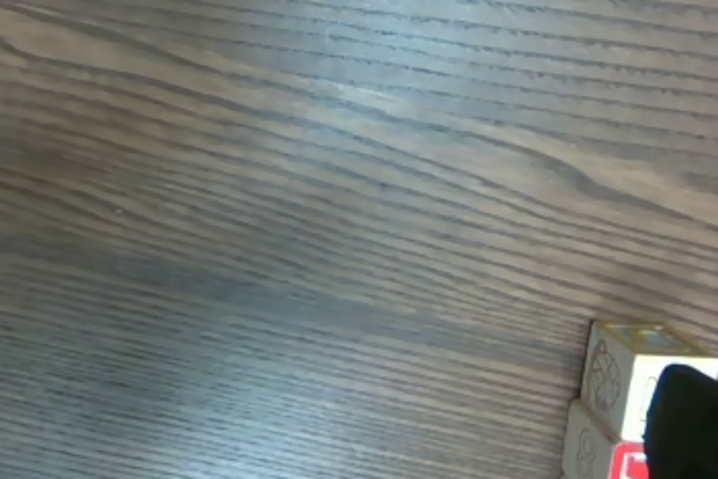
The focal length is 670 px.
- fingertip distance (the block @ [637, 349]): 6.7 in
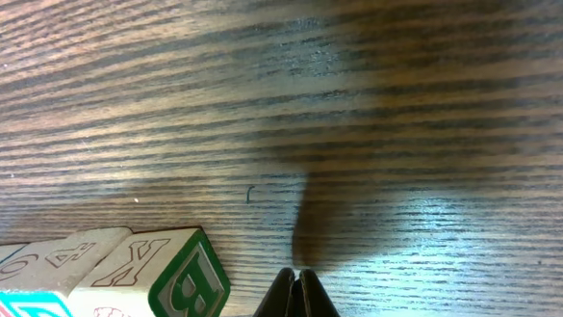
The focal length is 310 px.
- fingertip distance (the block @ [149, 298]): 1.6 in
